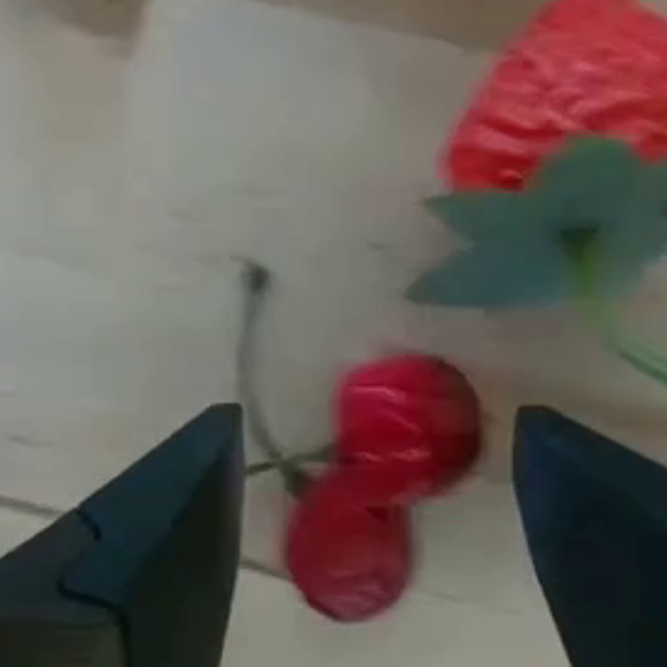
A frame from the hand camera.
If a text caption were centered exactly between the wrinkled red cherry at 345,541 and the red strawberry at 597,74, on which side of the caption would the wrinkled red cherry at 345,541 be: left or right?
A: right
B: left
B
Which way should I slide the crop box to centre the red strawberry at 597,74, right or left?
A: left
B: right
B
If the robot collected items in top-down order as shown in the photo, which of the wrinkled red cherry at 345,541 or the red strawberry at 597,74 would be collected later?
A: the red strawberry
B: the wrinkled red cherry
B
